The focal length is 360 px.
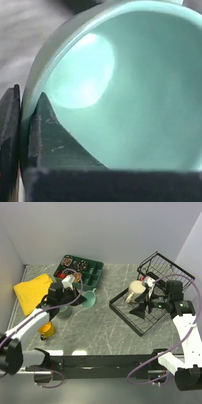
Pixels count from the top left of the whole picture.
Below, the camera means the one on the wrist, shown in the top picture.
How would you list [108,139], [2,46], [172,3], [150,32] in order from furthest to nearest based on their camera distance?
[2,46]
[108,139]
[150,32]
[172,3]

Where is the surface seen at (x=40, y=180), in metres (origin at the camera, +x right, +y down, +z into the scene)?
(-0.006, 0.007, 0.034)

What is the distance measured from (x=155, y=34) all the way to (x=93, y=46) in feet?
0.10

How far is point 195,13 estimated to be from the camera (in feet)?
0.43

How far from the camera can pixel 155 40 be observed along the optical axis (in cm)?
15.6

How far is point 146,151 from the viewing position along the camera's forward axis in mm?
172

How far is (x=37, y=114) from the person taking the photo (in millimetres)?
113

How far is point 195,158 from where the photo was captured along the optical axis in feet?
0.53

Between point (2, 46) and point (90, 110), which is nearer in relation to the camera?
point (90, 110)

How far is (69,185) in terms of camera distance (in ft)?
0.11

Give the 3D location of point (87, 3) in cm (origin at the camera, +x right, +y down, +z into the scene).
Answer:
(-1.1, -8.5, 30.9)

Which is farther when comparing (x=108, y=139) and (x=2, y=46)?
(x=2, y=46)

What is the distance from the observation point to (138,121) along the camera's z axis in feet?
0.58

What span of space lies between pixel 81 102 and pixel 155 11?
69 millimetres

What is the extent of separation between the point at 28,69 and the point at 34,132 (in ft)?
0.81

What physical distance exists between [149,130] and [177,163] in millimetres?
19

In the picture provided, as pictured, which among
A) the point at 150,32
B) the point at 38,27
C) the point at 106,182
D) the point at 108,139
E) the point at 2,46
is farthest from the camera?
the point at 38,27

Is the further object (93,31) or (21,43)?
(21,43)

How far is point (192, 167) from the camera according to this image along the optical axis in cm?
16.0

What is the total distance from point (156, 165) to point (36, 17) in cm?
22.5

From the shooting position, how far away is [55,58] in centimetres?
11.5

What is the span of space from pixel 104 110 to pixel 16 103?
65mm

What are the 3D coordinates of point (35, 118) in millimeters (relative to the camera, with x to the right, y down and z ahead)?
(-20, 5, 110)
